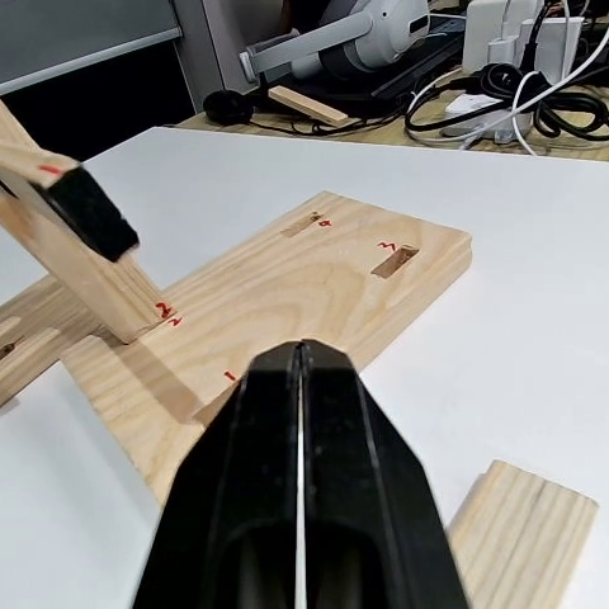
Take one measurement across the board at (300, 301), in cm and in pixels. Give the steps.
Real span ≈ 22.4 cm
Endpoints: (109, 429), (421, 221)
Span in pixels = sqrt((421 - 109)^2 + (429 - 221)^2) = 375 px
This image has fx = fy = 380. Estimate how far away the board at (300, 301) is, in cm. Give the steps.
Distance from the camera = focal length * real span / span in pixels = 380 * 22.4 / 375 = 22.7 cm
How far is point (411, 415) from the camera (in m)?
0.188
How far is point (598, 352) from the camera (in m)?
0.194
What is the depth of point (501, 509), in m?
0.132
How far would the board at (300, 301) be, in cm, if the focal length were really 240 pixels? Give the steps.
Distance from the camera = focal length * real span / span in pixels = 240 * 22.4 / 375 = 14.3 cm
